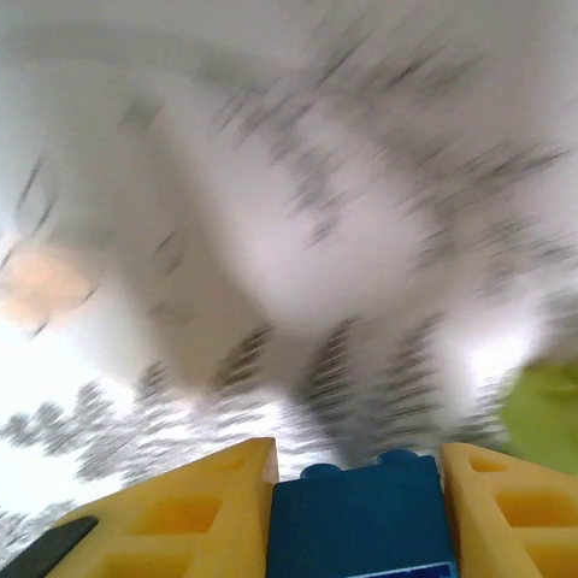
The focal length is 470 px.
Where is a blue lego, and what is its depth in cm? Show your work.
Pixel: (357, 513)
Opposite edges: (271, 514), (447, 514)
Size in pixels = 447 - 271 = 176 px
Actual size ≈ 3.0 cm
Distance = focal length × actual size / size in pixels = 470 × 3.0 / 176 = 8.0 cm
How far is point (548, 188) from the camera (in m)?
0.09
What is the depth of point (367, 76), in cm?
6.9
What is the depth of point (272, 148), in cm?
7.1
